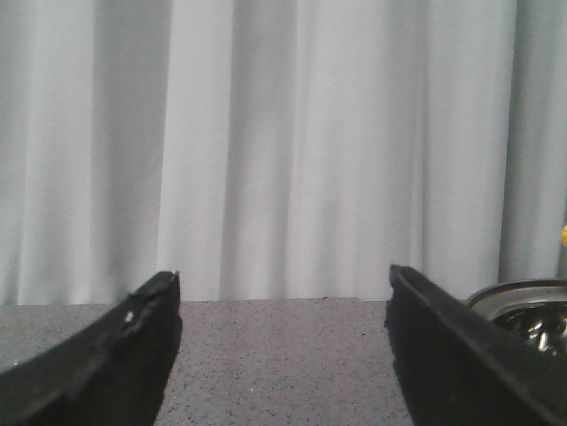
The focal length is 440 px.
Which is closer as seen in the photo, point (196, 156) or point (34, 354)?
point (34, 354)

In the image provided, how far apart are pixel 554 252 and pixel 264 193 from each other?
0.444m

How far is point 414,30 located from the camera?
0.581 m

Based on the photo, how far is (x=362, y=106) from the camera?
1.929 feet

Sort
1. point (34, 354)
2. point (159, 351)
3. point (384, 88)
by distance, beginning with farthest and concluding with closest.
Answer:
point (384, 88)
point (34, 354)
point (159, 351)

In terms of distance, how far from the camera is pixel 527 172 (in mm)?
653

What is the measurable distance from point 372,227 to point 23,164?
0.490 m

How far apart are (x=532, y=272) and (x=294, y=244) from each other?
1.219 feet

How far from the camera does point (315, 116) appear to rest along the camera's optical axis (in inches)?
23.60

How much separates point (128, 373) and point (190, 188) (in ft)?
1.742

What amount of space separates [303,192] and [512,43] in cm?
34.1

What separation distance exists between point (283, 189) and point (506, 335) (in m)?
0.555

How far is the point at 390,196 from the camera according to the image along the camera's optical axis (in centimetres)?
61.2

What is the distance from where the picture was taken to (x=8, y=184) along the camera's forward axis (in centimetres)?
61.1

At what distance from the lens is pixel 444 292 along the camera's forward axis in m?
0.092

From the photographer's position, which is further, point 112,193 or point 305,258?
point 305,258

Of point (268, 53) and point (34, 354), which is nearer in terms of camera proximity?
point (34, 354)

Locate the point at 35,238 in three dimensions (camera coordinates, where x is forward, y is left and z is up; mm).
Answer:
(599, 337, -58)

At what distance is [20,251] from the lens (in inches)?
23.81

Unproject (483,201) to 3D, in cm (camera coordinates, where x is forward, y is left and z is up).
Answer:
(62.6, -28.4, -0.9)

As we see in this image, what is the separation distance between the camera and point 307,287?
0.649 m

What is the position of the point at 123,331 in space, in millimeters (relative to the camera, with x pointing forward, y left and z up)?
(78, 29, -24)

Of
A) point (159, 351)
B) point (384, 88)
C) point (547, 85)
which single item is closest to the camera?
point (159, 351)
